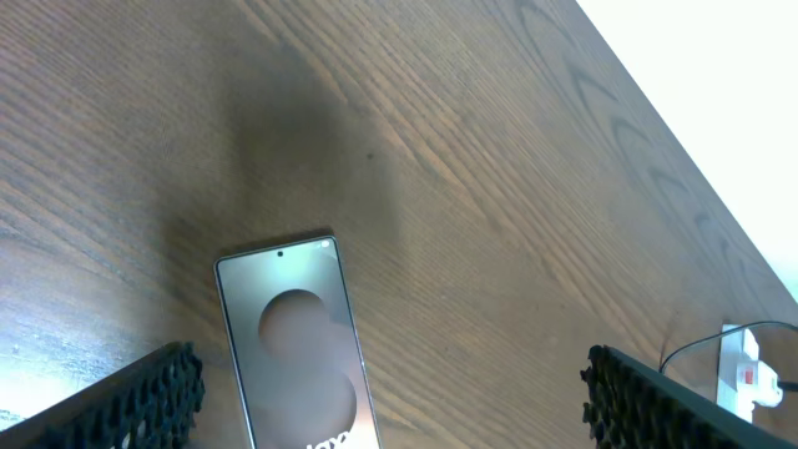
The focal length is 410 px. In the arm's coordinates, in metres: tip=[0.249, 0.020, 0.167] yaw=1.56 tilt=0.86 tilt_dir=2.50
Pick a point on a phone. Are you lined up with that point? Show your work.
Phone: pixel (294, 344)
Spot straight below the gripper: (233, 331)
Gap right in the picture ≈ 0.038 m
Gap up in the picture ≈ -0.009 m
Picture right, in the arm's axes = (cos(yaw), sin(yaw)) = (cos(1.56), sin(1.56)) = (0.011, 1.000)
Picture up, in the arm's axes = (-sin(yaw), cos(yaw)) = (-1.000, 0.011)
Move = gap right × picture right + gap up × picture up = 0.038 × (0.011, 1.000) + (-0.009) × (-1.000, 0.011) = (0.009, 0.038) m
Goal = tip + move = (0.249, 0.020) + (0.009, 0.038) = (0.258, 0.058) m
Length of the move = √(0.009² + 0.038²) = 0.039 m
Lined up (within 0.02 m)? 0.039 ≥ 0.02, so no
